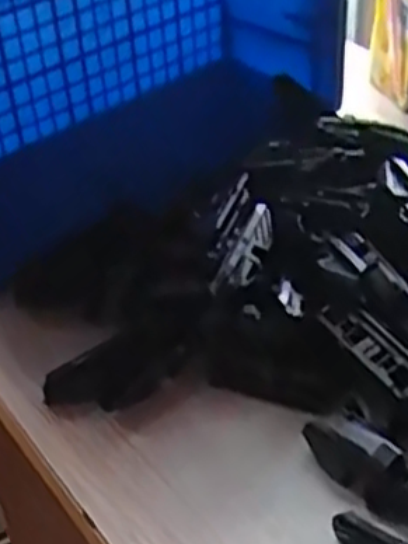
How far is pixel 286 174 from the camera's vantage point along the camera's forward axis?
0.581m

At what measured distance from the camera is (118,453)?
0.484 m

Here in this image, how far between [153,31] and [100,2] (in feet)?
0.195

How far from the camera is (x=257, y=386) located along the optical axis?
500mm

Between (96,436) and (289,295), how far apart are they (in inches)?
5.20

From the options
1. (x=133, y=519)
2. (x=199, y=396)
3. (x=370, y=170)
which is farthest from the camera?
(x=370, y=170)

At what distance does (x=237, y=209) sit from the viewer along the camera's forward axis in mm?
542

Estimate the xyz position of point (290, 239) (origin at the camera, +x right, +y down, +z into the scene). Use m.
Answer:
(0.050, -0.019, 0.526)

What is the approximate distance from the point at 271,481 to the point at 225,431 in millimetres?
43

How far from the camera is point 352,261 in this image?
49.3 centimetres

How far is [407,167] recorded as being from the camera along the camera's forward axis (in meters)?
0.538

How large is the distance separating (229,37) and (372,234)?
32.9cm

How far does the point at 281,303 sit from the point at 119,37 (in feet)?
1.124

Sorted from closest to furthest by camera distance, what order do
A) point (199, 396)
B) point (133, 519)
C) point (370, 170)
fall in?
1. point (133, 519)
2. point (199, 396)
3. point (370, 170)

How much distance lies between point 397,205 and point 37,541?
2.121ft

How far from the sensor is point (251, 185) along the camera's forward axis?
22.10 inches

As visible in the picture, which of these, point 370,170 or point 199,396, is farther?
point 370,170

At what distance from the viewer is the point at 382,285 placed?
19.29 inches

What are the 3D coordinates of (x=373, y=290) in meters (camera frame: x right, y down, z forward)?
(0.092, 0.011, 0.490)

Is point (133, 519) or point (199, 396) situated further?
point (199, 396)

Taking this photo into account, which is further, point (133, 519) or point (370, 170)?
point (370, 170)

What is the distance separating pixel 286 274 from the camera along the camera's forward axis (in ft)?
1.666

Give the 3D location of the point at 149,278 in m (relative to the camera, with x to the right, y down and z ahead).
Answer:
(-0.033, 0.004, 0.532)
